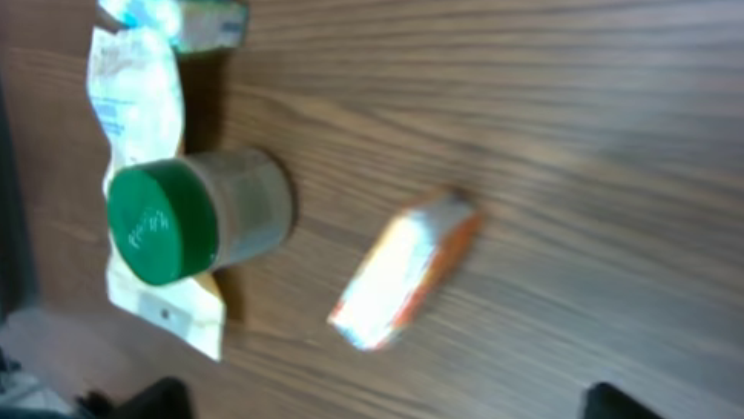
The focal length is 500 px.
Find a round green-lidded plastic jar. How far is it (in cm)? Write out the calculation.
Location: (198, 207)
Endpoints: (111, 234), (288, 190)
Apparent size = sqrt((288 - 111)**2 + (234 - 190)**2) = 182 px
Actual size ~ 10.0 cm
Depth = focal length * actual size / apparent size = 500 * 10.0 / 182 = 27.5 cm
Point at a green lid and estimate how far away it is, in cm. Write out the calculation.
Location: (161, 211)
Endpoints: (143, 164), (181, 276)
Apparent size = sqrt((181 - 143)**2 + (276 - 164)**2) = 118 px
Actual size ~ 6.0 cm
Depth = focal length * actual size / apparent size = 500 * 6.0 / 118 = 25.4 cm
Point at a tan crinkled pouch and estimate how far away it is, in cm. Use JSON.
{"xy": [134, 79], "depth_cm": 30.4}
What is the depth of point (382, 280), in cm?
22.0
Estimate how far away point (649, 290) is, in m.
0.210
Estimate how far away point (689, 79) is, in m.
0.185
